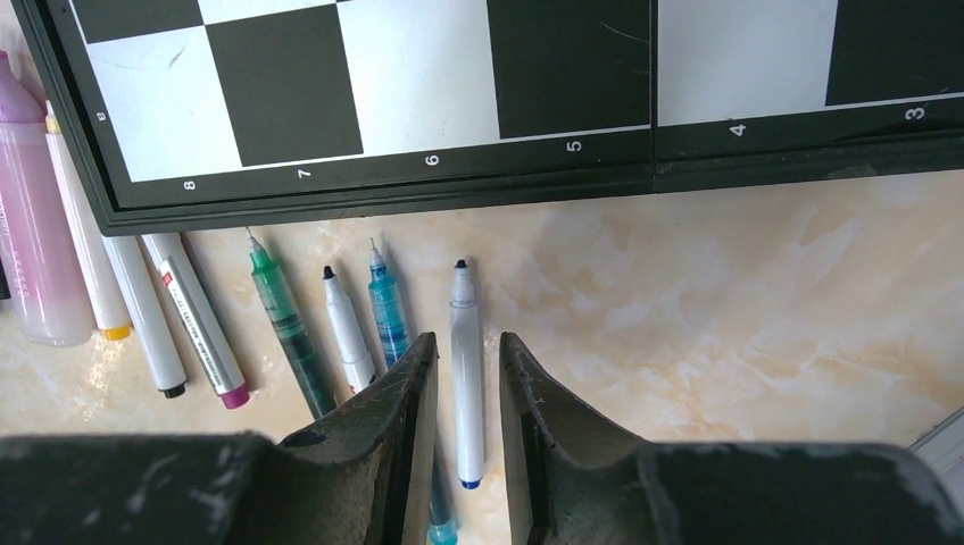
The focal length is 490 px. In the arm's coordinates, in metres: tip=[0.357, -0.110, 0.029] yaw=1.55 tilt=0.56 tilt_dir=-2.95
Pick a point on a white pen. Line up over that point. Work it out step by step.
White pen: at (464, 376)
Spot straight below the gripper: (473, 331)
Gap right in the picture ≈ -0.003 m
Gap up in the picture ≈ -0.016 m
Picture right, in the arm's axes = (cos(yaw), sin(yaw)) = (cos(1.55), sin(1.55)) = (0.021, 1.000)
Picture up, in the arm's axes = (-sin(yaw), cos(yaw)) = (-1.000, 0.021)
Move = gap right × picture right + gap up × picture up = -0.003 × (0.021, 1.000) + (-0.016) × (-1.000, 0.021) = (0.016, -0.003) m
Target = tip + move = (0.357, -0.110) + (0.016, -0.003) = (0.373, -0.113) m
Length of the move = √(0.016² + (-0.003)²) = 0.016 m
Lined up before moving (within 0.02 m)? 0.016 < 0.02, so yes
